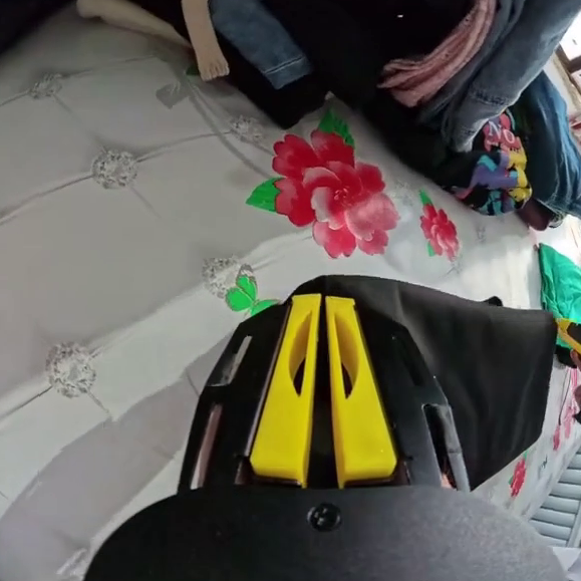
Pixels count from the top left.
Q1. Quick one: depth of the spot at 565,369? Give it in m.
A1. Looks like 0.61 m.

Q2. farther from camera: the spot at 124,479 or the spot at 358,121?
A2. Farther: the spot at 358,121

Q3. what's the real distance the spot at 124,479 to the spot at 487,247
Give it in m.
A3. My estimate is 0.58 m.

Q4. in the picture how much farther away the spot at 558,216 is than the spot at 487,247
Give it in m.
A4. By about 0.08 m.

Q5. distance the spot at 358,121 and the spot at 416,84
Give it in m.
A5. Around 0.10 m, point to point.

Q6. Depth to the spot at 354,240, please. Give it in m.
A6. I'd estimate 0.28 m.

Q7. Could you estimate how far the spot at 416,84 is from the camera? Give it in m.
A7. Close to 0.24 m.

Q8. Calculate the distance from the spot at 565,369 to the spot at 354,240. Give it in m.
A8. Around 0.93 m.

